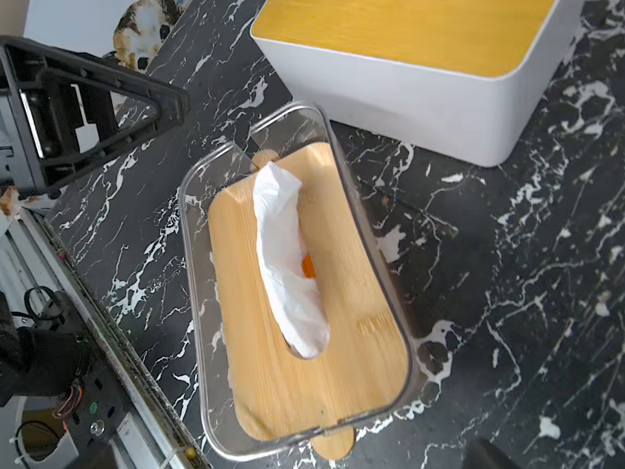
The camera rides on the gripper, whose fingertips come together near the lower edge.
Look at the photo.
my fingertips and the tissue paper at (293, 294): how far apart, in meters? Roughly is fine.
approx. 0.11 metres
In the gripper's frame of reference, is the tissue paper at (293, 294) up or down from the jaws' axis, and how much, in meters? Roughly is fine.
down: 0.02 metres
